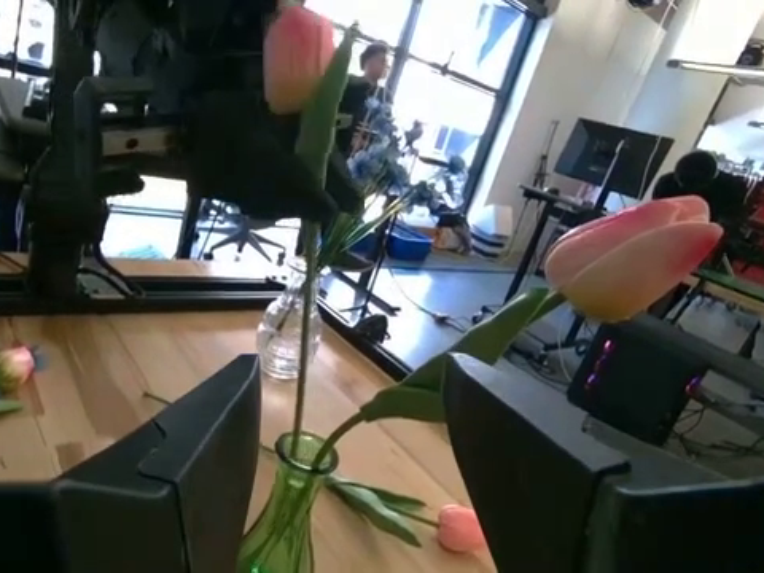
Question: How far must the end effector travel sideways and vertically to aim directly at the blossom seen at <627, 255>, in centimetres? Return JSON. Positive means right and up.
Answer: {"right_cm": 7.9, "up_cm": 1.3}

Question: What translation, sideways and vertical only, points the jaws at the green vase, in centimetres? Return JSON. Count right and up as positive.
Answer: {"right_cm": -2.2, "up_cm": -15.1}

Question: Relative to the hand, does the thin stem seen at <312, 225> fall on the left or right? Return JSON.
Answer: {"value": "left"}

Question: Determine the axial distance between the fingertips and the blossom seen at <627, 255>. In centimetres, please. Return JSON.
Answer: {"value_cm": 4.5}

